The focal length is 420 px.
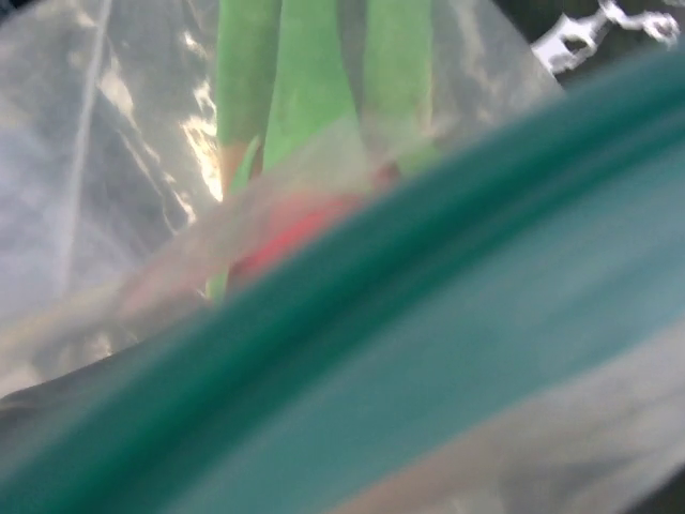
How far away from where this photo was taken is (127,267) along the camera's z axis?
0.706ft

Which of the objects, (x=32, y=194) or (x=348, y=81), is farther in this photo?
(x=32, y=194)

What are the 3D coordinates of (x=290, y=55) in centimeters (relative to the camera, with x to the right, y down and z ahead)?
(-2.1, -7.6, 15.4)

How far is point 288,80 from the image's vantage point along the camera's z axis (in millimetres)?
159

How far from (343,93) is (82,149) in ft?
0.40

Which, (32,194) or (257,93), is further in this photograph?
(32,194)

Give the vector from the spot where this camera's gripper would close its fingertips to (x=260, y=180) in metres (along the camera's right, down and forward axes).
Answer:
(-0.036, -0.055, 0.035)

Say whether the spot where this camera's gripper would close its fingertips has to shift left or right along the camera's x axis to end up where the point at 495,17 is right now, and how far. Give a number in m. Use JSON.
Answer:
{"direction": "right", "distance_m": 0.049}

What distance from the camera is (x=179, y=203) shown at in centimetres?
20.8

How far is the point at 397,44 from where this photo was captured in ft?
0.47

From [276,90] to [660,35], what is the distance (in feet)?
0.42

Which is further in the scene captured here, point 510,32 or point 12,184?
point 12,184

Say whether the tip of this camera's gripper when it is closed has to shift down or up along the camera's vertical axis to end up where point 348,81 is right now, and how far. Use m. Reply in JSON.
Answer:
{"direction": "up", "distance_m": 0.086}

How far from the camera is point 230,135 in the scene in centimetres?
17.8

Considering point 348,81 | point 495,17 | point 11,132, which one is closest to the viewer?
point 495,17

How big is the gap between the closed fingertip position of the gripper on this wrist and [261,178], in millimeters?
75

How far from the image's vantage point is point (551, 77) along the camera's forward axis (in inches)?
5.46

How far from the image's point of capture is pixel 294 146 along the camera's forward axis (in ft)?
0.57

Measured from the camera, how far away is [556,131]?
0.14m

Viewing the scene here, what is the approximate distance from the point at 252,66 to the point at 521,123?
102mm

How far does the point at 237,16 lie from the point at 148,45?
0.04m

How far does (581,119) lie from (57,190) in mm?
225

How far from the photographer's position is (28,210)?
0.20 metres

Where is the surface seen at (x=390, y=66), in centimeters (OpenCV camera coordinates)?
(1.5, -6.9, 14.8)

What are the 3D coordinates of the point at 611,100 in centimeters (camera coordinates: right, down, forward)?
(8.8, -5.4, 13.8)

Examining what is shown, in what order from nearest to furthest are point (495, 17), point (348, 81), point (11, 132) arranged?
point (495, 17), point (348, 81), point (11, 132)

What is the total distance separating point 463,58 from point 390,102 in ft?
0.10
